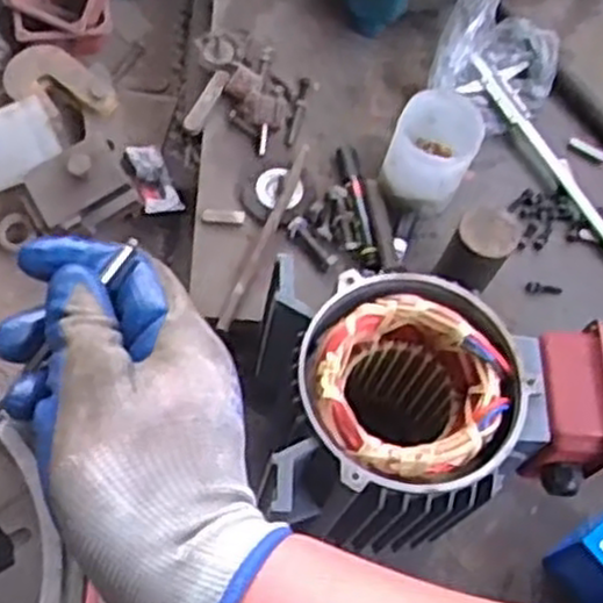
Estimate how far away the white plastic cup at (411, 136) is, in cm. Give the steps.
Edge pixels: (458, 93), (402, 205)
True span ≈ 11.6 cm
Span in pixels = sqrt((458 - 402)^2 + (205 - 93)^2) = 125 px
Focal length ≈ 890 px
Depth = focal length * true span / span in pixels = 890 * 11.6 / 125 = 82.6 cm
